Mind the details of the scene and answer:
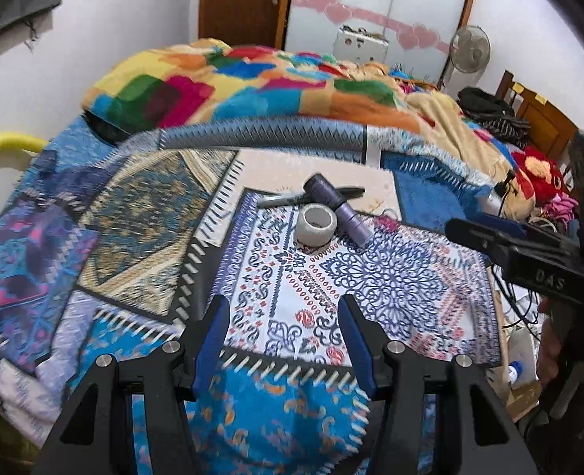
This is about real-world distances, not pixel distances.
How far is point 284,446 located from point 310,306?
0.384 ft

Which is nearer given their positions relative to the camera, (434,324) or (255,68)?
(434,324)

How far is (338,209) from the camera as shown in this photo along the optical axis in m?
0.23

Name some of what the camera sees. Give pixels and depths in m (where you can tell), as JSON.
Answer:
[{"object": "wooden door", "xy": [240, 12]}, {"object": "patterned blue-and-white bedspread", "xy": [382, 277], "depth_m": 0.217}, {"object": "white tape roll", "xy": [315, 225], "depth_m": 0.228}, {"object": "black marker", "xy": [313, 192], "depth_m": 0.239}, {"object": "colourful patchwork blanket", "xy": [245, 83], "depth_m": 0.454}, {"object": "fan", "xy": [470, 51]}]

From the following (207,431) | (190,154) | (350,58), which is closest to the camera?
(207,431)

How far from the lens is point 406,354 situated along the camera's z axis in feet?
0.23

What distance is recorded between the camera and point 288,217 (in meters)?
0.25

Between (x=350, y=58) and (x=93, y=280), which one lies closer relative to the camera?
(x=93, y=280)

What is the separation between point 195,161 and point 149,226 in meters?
0.11

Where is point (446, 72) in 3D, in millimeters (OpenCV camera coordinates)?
(1232, -1296, 1274)

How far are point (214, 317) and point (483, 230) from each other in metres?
0.17

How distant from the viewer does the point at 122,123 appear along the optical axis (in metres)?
0.40

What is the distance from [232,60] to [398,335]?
2.535ft

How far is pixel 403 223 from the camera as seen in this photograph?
0.865ft

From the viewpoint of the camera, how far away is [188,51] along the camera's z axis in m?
0.52

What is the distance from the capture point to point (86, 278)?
0.17 m

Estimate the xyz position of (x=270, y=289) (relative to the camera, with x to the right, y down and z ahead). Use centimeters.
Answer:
(-1.7, 4.3, 19.6)

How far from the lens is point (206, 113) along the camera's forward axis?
0.40m
